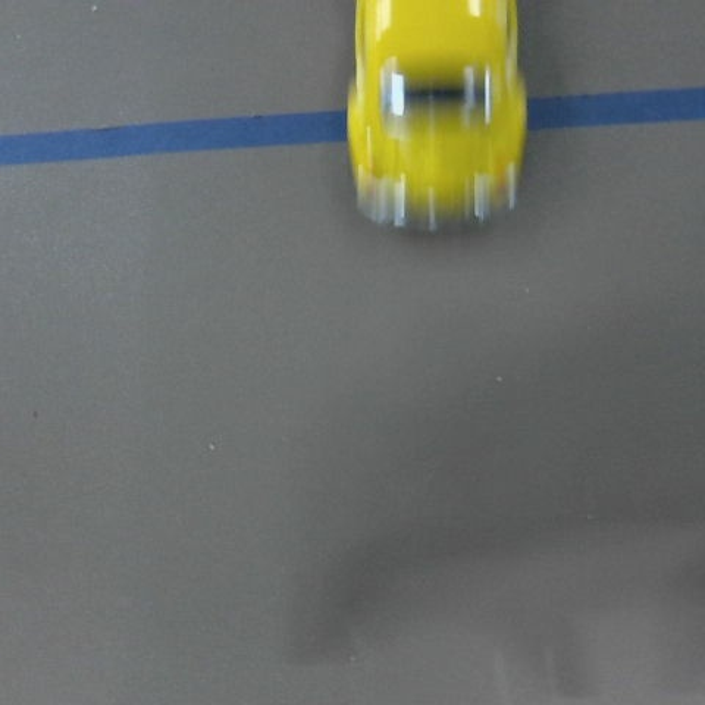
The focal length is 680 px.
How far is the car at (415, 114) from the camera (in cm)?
17.6
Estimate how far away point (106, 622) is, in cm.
17.7
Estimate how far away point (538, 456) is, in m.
0.178
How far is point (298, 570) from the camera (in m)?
0.177
